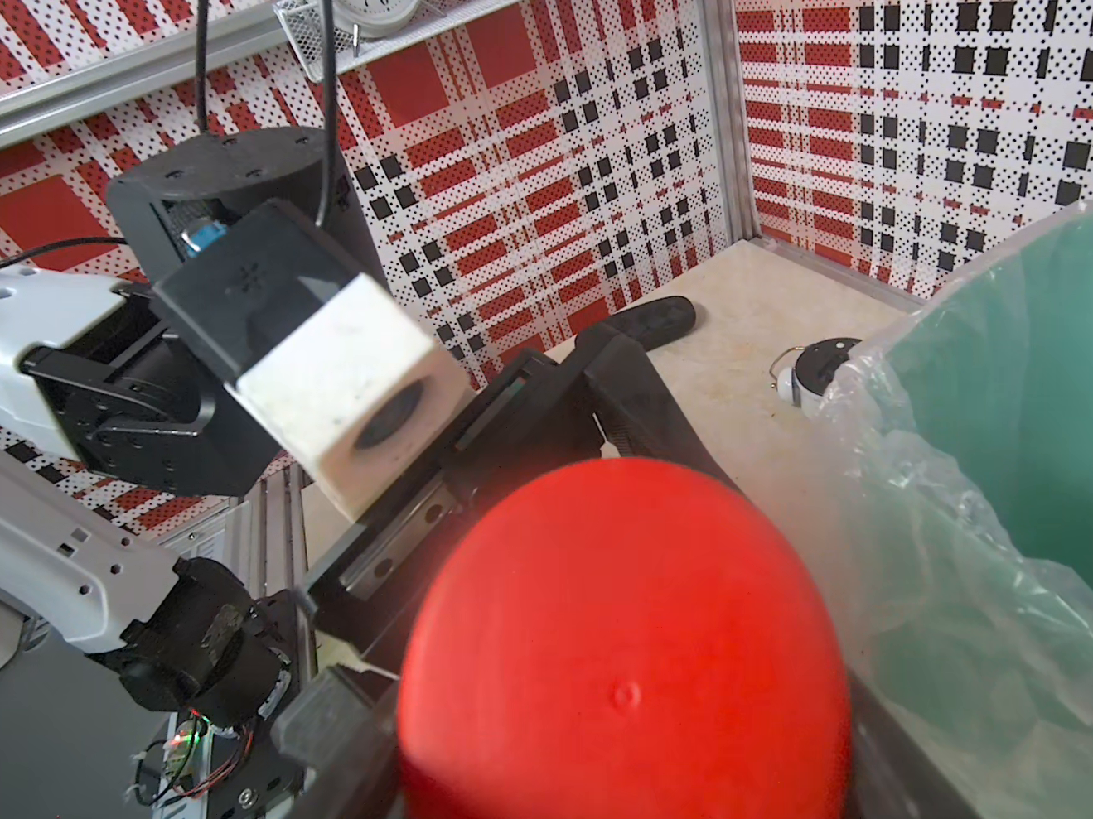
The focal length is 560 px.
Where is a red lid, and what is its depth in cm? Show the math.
Pixel: (625, 715)
Edges: (401, 684), (844, 680)
Span in the image = √((844 − 401)² + (684 − 680)²) = 443 px
True span ≈ 6.2 cm
Distance from the camera = focal length × true span / span in the image = 560 × 6.2 / 443 = 7.8 cm
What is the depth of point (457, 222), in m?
0.72
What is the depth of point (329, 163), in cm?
16.0
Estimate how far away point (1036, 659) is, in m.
0.14
